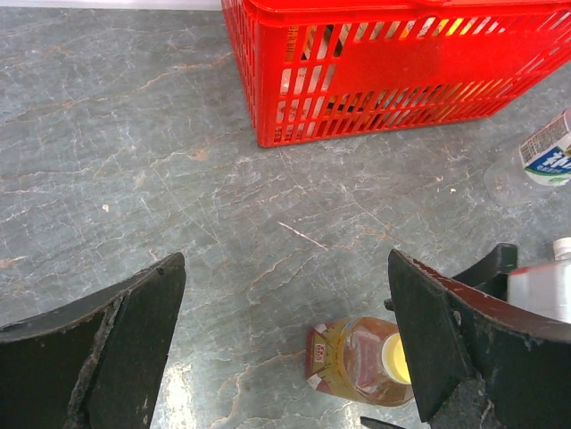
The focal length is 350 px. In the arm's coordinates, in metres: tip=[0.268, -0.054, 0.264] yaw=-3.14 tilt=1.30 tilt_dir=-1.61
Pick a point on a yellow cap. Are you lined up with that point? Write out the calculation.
Yellow cap: pixel (393, 352)
Where the gripper would land if lowered vertically: (254, 331)
Offset right in the image ≈ 0.076 m
Offset up in the image ≈ -0.032 m
Image right, in the arm's axes = (cos(yaw), sin(yaw)) = (cos(-3.14), sin(-3.14)) = (-1.000, -0.002)
Image up, in the arm's axes = (-sin(yaw), cos(yaw)) = (0.002, -1.000)
Move = offset right × image right + offset up × image up = 0.076 × (-1.000, -0.002) + (-0.032) × (0.002, -1.000) = (-0.076, 0.032) m
Goal = tip + move = (0.268, -0.054) + (-0.076, 0.032) = (0.192, -0.022) m
Length of the move = √((-0.076)² + 0.032²) = 0.082 m
Lined up (within 0.02 m)? 0.082 ≥ 0.02, so no
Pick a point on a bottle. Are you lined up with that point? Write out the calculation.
Bottle: pixel (530, 172)
Where the gripper would land if lowered vertically: (254, 331)
Offset right in the image ≈ 0.325 m
Offset up in the image ≈ 0.182 m
Image right, in the arm's axes = (cos(yaw), sin(yaw)) = (cos(-3.14), sin(-3.14)) = (-1.000, -0.002)
Image up, in the arm's axes = (-sin(yaw), cos(yaw)) = (0.002, -1.000)
Move = offset right × image right + offset up × image up = 0.325 × (-1.000, -0.002) + 0.182 × (0.002, -1.000) = (-0.325, -0.183) m
Goal = tip + move = (0.268, -0.054) + (-0.325, -0.183) = (-0.057, -0.237) m
Length of the move = √((-0.325)² + (-0.183)²) = 0.373 m
Lined up (within 0.02 m)? 0.373 ≥ 0.02, so no
